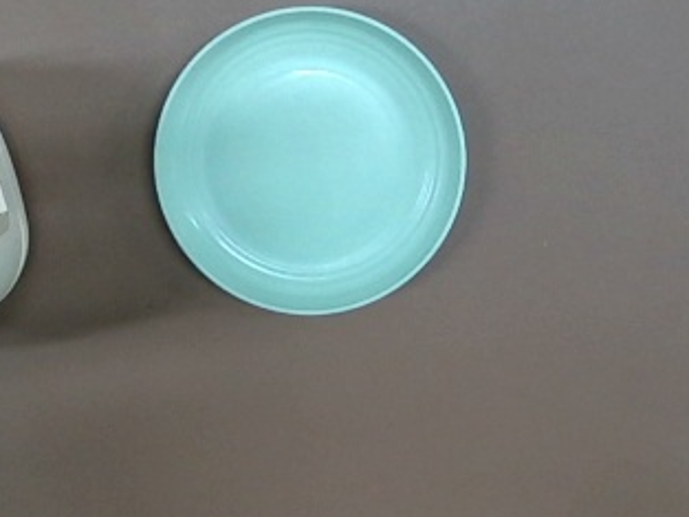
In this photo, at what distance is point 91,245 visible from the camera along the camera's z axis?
0.575 m

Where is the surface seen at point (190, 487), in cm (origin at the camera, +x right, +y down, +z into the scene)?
(-11.6, 17.2, 63.1)

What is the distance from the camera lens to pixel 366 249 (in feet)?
1.885

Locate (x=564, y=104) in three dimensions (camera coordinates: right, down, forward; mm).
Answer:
(144, -101, 563)

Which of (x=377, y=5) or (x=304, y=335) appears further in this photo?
(x=304, y=335)

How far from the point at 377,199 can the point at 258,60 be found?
0.390ft

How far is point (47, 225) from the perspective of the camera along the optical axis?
1.872 ft

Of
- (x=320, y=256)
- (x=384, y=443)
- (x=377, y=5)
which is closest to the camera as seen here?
(x=377, y=5)

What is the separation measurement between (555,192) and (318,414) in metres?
0.230

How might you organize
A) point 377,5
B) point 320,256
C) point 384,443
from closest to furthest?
point 377,5
point 320,256
point 384,443

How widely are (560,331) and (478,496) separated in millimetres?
143

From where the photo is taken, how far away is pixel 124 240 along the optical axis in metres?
0.576

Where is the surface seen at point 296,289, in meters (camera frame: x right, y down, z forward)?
(-0.033, 0.021, 0.574)

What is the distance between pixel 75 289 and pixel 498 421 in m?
0.318

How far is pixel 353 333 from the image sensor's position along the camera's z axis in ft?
1.975

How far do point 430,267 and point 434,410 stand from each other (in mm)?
110

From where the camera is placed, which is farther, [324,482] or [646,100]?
[324,482]

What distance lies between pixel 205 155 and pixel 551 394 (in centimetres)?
30.1

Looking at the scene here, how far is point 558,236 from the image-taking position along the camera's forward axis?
1.928 ft

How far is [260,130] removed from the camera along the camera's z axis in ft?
1.810

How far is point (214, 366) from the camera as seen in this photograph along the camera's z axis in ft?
1.984

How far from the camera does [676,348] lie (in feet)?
2.019
